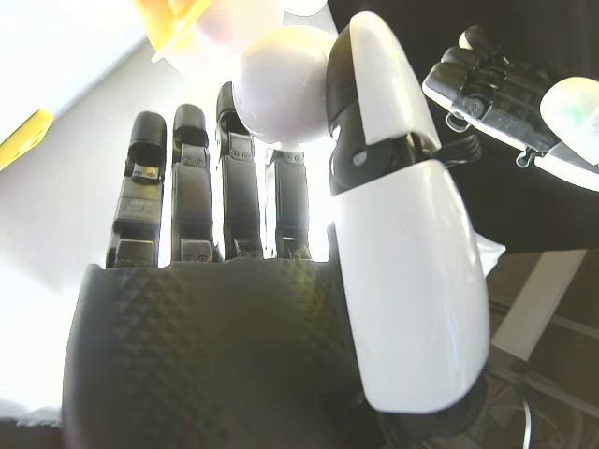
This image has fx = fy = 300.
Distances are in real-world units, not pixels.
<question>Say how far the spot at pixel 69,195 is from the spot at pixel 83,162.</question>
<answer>~3.7 cm.</answer>
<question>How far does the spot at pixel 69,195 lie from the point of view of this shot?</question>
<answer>~29.6 cm.</answer>
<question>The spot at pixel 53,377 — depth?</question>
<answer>~32.1 cm.</answer>
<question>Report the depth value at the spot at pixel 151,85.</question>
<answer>~30.5 cm.</answer>
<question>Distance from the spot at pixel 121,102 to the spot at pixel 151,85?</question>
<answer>~3.5 cm.</answer>
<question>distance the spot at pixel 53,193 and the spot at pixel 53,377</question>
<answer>~20.8 cm.</answer>
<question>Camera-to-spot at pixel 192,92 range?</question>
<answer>~32.4 cm.</answer>
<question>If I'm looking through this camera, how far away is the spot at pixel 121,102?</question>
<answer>~29.7 cm.</answer>
